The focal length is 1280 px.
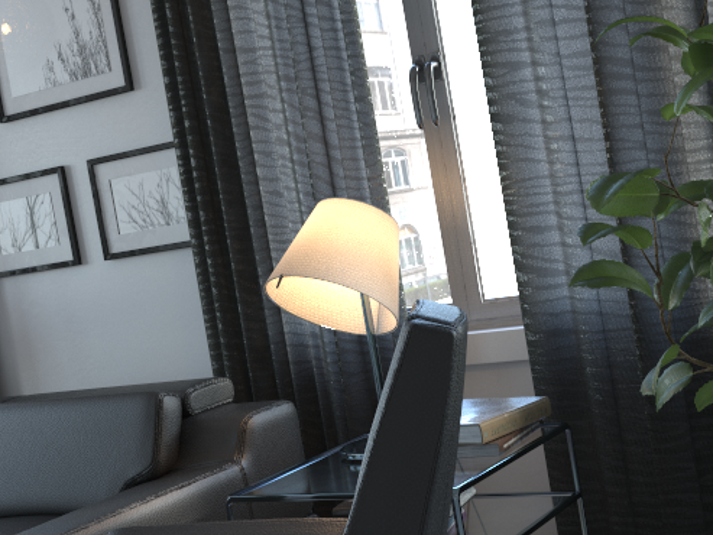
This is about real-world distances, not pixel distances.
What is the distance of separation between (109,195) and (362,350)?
108 cm

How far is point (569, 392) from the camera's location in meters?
3.23

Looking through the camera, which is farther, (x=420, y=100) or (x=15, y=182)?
(x=15, y=182)

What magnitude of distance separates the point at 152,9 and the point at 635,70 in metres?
1.50

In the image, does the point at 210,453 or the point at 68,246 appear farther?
the point at 68,246

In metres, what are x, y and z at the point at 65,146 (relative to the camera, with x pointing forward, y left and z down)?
(4.18, 0.94, -0.39)

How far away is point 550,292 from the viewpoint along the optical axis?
3220mm

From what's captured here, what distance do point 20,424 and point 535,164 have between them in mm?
1527

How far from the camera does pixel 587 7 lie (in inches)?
120

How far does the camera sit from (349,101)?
11.5 ft

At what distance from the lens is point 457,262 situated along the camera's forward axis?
11.5 ft

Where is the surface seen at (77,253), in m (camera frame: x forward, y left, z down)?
(4.20, 0.91, -0.04)

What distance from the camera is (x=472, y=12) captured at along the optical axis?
3.42m

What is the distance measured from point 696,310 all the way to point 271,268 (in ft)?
4.08

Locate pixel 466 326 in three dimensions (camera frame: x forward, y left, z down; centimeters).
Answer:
(201, -17, 9)

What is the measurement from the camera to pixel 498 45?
126 inches

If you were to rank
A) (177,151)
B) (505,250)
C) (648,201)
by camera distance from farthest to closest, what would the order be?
(177,151) > (505,250) > (648,201)

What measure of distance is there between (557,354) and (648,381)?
83 cm

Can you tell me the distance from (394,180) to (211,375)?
882 mm

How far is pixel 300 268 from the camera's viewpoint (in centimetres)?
286

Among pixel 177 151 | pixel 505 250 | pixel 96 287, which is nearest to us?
pixel 505 250

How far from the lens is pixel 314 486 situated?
9.17ft

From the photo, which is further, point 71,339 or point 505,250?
point 71,339
